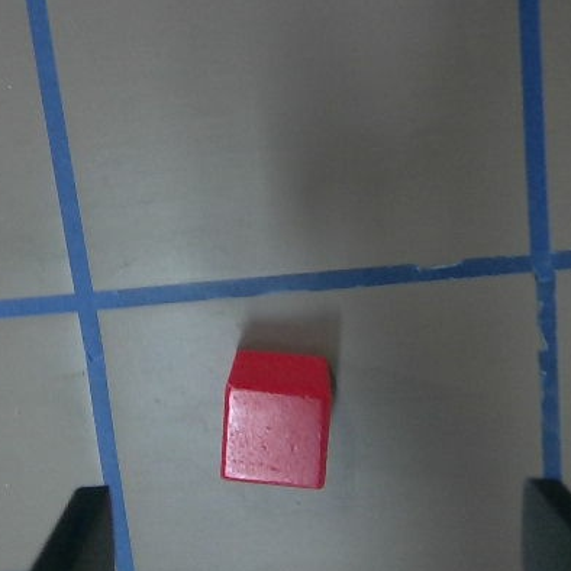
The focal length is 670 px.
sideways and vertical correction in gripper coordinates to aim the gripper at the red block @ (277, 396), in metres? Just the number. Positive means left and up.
0.006, -0.023

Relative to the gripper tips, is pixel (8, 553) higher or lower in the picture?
lower

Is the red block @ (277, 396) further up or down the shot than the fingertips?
up

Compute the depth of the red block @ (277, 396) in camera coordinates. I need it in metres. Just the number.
0.305

